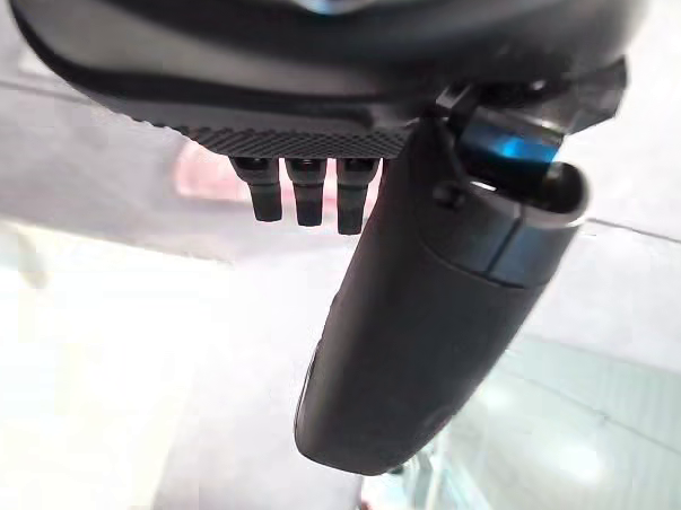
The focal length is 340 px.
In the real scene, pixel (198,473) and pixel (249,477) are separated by 8.4 centimeters, point to point.
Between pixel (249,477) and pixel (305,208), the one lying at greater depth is pixel (249,477).
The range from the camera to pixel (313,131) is 6.1 centimeters.
